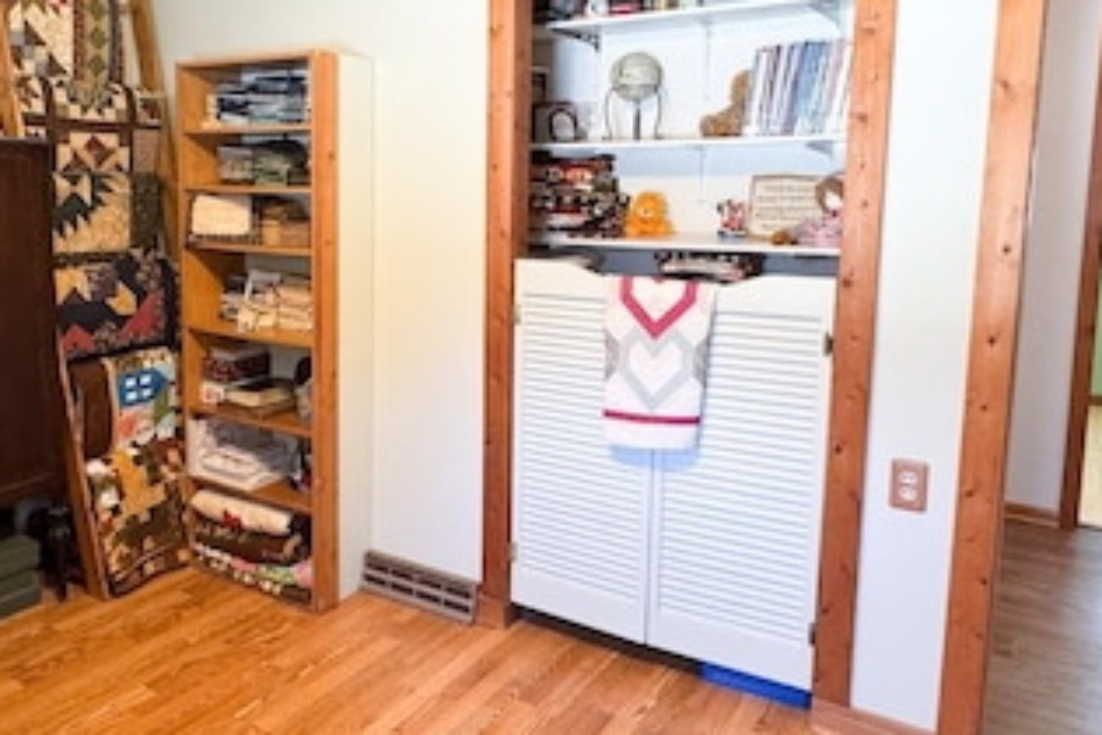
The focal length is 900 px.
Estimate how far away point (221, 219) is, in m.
3.252
